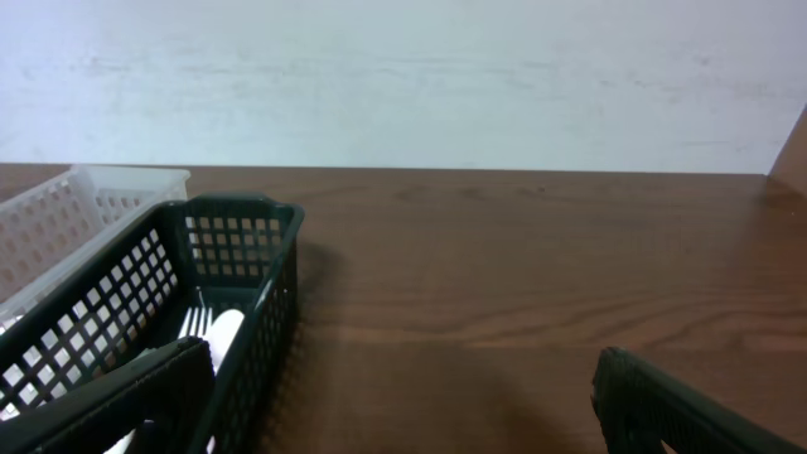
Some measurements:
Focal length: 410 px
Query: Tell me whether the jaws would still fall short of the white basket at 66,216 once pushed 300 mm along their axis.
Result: No.
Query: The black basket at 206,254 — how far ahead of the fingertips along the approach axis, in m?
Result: About 0.237 m.
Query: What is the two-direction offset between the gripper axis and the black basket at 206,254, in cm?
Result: 16.9 cm to the left and 9.8 cm down.
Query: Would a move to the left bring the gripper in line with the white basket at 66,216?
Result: Yes.
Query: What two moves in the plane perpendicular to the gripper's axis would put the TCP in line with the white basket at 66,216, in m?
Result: 0.299 m to the left and 0.071 m down.
